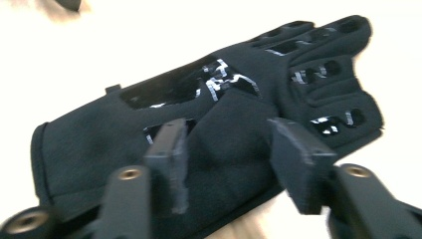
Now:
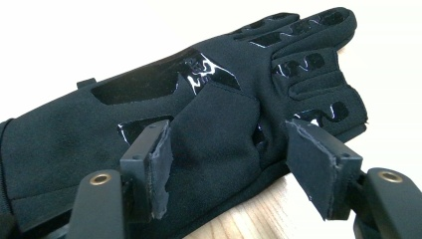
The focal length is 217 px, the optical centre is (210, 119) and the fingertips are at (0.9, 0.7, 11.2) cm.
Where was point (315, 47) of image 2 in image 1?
[331, 54]
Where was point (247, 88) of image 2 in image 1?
[266, 94]
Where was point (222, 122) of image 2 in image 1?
[242, 128]
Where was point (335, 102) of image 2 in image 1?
[352, 108]
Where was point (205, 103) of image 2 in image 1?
[226, 108]
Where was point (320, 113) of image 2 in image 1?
[337, 119]
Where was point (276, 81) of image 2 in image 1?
[293, 88]
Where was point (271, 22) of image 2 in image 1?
[288, 30]
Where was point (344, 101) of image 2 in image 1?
[361, 107]
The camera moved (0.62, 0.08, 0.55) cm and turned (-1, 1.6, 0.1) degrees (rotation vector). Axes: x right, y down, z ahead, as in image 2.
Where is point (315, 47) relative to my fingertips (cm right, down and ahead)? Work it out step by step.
Same point in image 1: (331, 54)
Lens distortion: small
With the camera's turn undone = (331, 54) rotated by (1, -1.6, -0.1) degrees = (324, 51)
Shift in x = 324 - 315 = 9 px, too small to triangulate
Depth by eye ≈ 15.3 cm
Right of the camera = (x - centre x) · depth / focal length = (315 - 210) · 15.3 / 217 = 7.4 cm
Down from the camera = (y - centre y) · depth / focal length = (47 - 119) · 15.3 / 217 = -5.1 cm
From the fingertips = (right, down, depth) - fingertips = (7.4, -5.1, 15.3) - (0.9, 0.7, 11.2) = (6.5, -5.8, 4.1) cm
If I closed now, would that point be between the fingertips? no
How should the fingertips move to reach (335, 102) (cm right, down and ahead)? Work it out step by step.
Same point in image 1: (352, 108)
Lens distortion: small
With the camera's turn undone = (352, 108) rotated by (1, -1.6, -0.1) degrees = (344, 104)
Shift in x = 344 - 335 = 9 px, too small to triangulate
Depth by eye ≈ 12.1 cm
Right of the camera = (x - centre x) · depth / focal length = (335 - 210) · 12.1 / 217 = 7.0 cm
Down from the camera = (y - centre y) · depth / focal length = (102 - 119) · 12.1 / 217 = -0.9 cm
From the fingertips = (right, down, depth) - fingertips = (7.0, -0.9, 12.1) - (0.9, 0.7, 11.2) = (6.1, -1.6, 0.9) cm
If I closed now, would that point be between the fingertips? no
